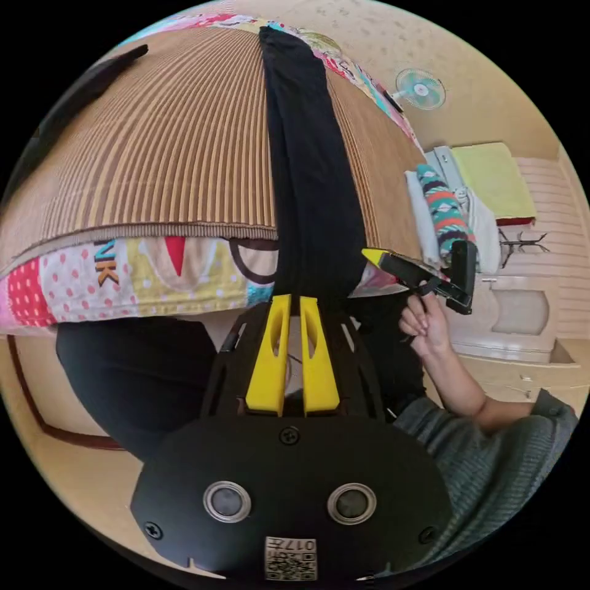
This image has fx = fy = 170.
1. For my depth test, please say which of the surface at (173, 383) and the black pants at (311, 166) is the farther object.
black pants at (311, 166)
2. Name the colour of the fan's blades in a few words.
Teal
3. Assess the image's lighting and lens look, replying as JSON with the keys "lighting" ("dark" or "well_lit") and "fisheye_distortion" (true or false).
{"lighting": "well_lit", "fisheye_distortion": true}
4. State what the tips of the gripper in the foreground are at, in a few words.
The end of a folded black cloth
